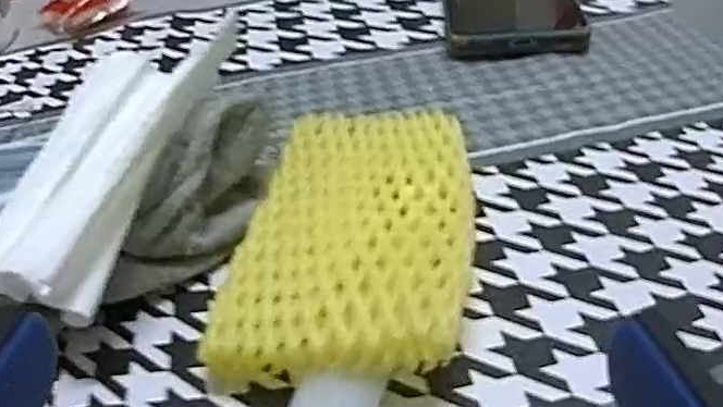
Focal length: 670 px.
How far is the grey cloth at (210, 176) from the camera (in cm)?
22.4
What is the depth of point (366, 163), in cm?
22.3
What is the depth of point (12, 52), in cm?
46.1
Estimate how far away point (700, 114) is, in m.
0.260
